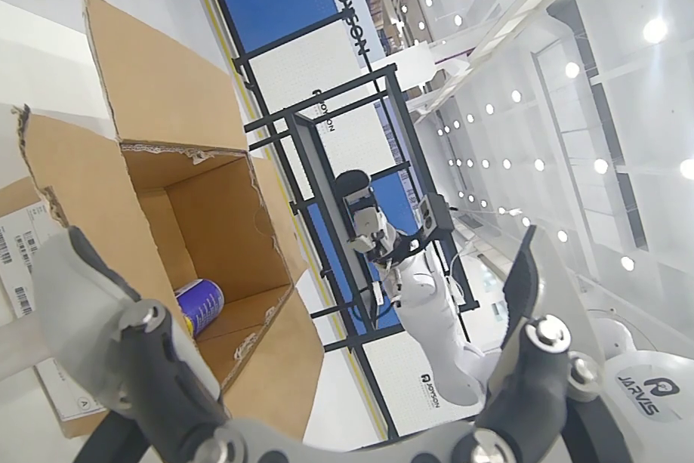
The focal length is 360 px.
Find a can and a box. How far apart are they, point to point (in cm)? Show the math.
Can: pixel (200, 300), depth ≈ 48.0 cm
Box: pixel (192, 233), depth ≈ 59.3 cm
Offset across the image ≈ 10.4 cm
Depth offset = 59.3 − 48.0 = 11.3 cm
Total distance = √(offset across the image² + depth offset²) = √(10.4² + 11.3²) = 15.4 cm
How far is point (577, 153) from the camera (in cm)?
499.1
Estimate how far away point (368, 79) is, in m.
1.065
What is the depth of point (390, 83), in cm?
107.5
